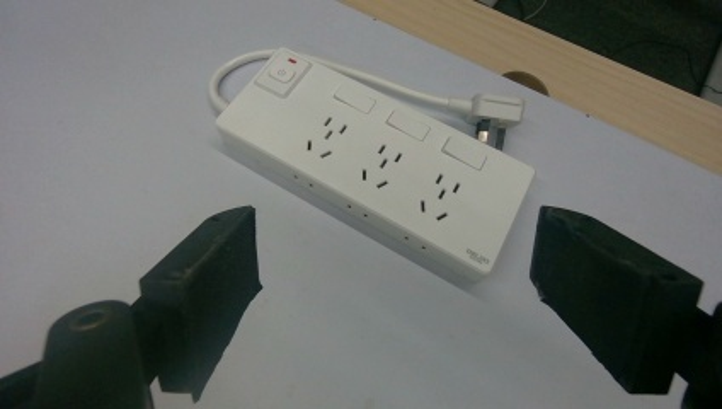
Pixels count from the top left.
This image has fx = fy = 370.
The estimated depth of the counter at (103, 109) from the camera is 29.3 cm.
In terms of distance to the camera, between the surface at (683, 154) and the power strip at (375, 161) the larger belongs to the surface at (683, 154).
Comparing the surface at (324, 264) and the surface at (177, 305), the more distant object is the surface at (324, 264).
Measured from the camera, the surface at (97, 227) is 25.5 cm away.
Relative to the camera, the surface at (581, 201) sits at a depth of 27.2 cm.
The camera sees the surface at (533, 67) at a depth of 34.8 cm.
